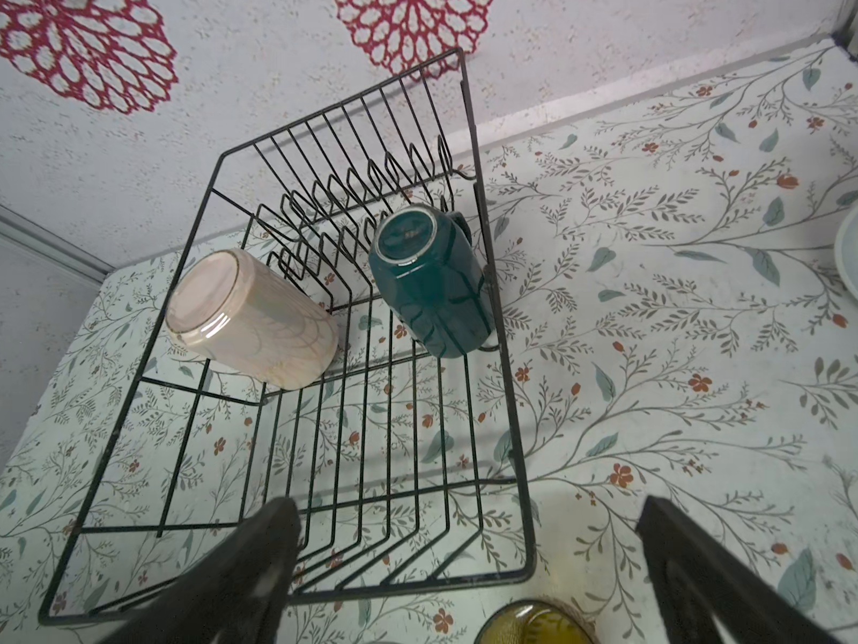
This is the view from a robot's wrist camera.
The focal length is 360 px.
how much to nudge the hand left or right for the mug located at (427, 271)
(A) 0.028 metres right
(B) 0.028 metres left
B
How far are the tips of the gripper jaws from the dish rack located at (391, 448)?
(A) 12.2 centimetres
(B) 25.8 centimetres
B
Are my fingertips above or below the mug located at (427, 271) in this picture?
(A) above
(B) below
B
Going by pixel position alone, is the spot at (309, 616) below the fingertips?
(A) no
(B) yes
B
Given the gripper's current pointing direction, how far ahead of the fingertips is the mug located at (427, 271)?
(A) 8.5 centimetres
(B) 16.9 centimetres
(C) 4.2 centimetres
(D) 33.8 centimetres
B
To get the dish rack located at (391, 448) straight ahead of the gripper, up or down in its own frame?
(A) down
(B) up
A
